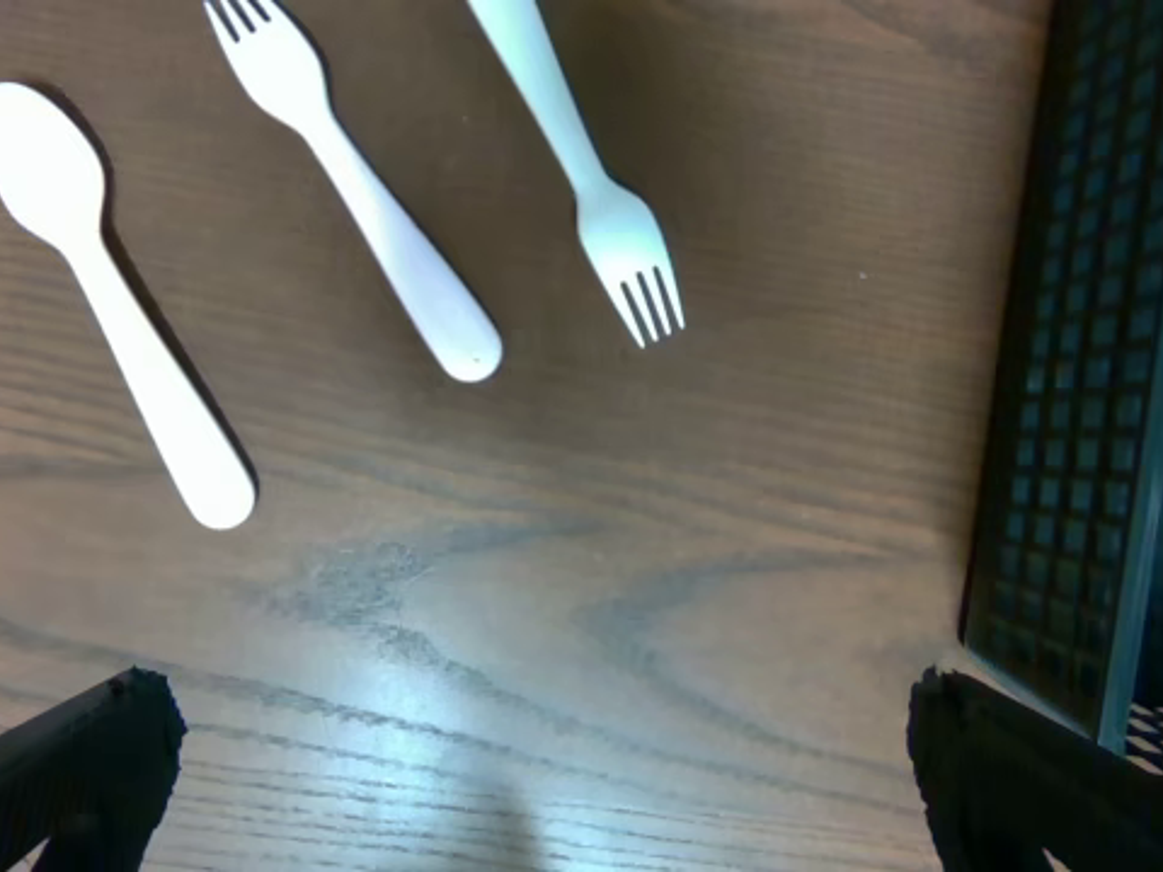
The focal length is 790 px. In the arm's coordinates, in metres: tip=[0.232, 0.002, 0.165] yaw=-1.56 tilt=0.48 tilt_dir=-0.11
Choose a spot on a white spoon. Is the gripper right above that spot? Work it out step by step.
White spoon: at (42, 161)
Going straight down, the gripper lands at: (501, 545)
Error right in the image ≈ -0.155 m
Error up in the image ≈ 0.129 m
Image right, in the arm's axes = (cos(yaw), sin(yaw)) = (cos(-1.56), sin(-1.56)) = (0.011, -1.000)
Image up, in the arm's axes = (-sin(yaw), cos(yaw)) = (1.000, 0.011)
Move = error right × image right + error up × image up = -0.155 × (0.011, -1.000) + 0.129 × (1.000, 0.011) = (0.127, 0.156) m
Target = tip + move = (0.232, 0.002) + (0.127, 0.156) = (0.359, 0.158) m
Length of the move = √(0.127² + 0.156²) = 0.201 m
Lined up (within 0.02 m)? 0.201 ≥ 0.02, so no
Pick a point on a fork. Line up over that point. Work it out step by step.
Fork: at (619, 228)
Going straight down, the gripper lands at: (501, 545)
Error right in the image ≈ 0.039 m
Error up in the image ≈ 0.109 m
Image right, in the arm's axes = (cos(yaw), sin(yaw)) = (cos(-1.56), sin(-1.56)) = (0.011, -1.000)
Image up, in the arm's axes = (-sin(yaw), cos(yaw)) = (1.000, 0.011)
Move = error right × image right + error up × image up = 0.039 × (0.011, -1.000) + 0.109 × (1.000, 0.011) = (0.109, -0.038) m
Target = tip + move = (0.232, 0.002) + (0.109, -0.038) = (0.341, -0.036) m
Length of the move = √(0.109² + (-0.038)²) = 0.115 m
Lined up to begin with (within 0.02 m)? 0.115 ≥ 0.02, so no
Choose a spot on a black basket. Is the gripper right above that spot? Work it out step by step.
Black basket: at (1137, 580)
Going straight down, the gripper lands at: (501, 545)
Error right in the image ≈ 0.161 m
Error up in the image ≈ 0.001 m
Image right, in the arm's axes = (cos(yaw), sin(yaw)) = (cos(-1.56), sin(-1.56)) = (0.011, -1.000)
Image up, in the arm's axes = (-sin(yaw), cos(yaw)) = (1.000, 0.011)
Move = error right × image right + error up × image up = 0.161 × (0.011, -1.000) + 0.001 × (1.000, 0.011) = (0.003, -0.161) m
Target = tip + move = (0.232, 0.002) + (0.003, -0.161) = (0.235, -0.159) m
Length of the move = √(0.003² + (-0.161)²) = 0.161 m
Lined up (within 0.02 m)? 0.161 ≥ 0.02, so no
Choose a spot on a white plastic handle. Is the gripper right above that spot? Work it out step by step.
White plastic handle: at (216, 485)
Going straight down, the gripper lands at: (501, 545)
Error right in the image ≈ -0.096 m
Error up in the image ≈ 0.020 m
Image right, in the arm's axes = (cos(yaw), sin(yaw)) = (cos(-1.56), sin(-1.56)) = (0.011, -1.000)
Image up, in the arm's axes = (-sin(yaw), cos(yaw)) = (1.000, 0.011)
Move = error right × image right + error up × image up = -0.096 × (0.011, -1.000) + 0.020 × (1.000, 0.011) = (0.019, 0.096) m
Target = tip + move = (0.232, 0.002) + (0.019, 0.096) = (0.251, 0.098) m
Length of the move = √(0.019² + 0.096²) = 0.098 m
Lined up (within 0.02 m)? 0.098 ≥ 0.02, so no
